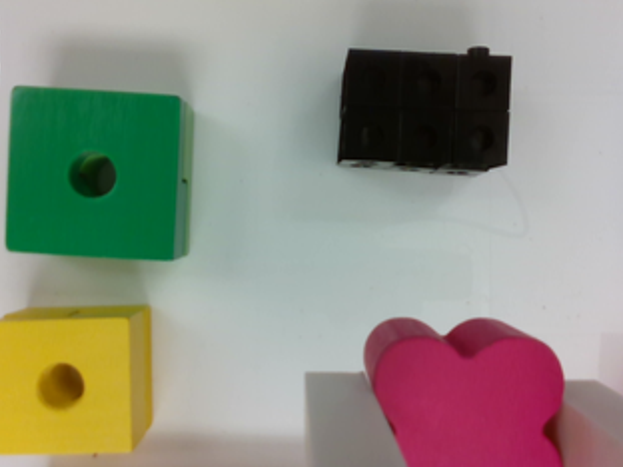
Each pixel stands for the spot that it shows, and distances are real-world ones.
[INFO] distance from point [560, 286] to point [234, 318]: 0.136 m
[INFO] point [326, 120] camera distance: 0.251 m
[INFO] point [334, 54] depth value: 0.250 m
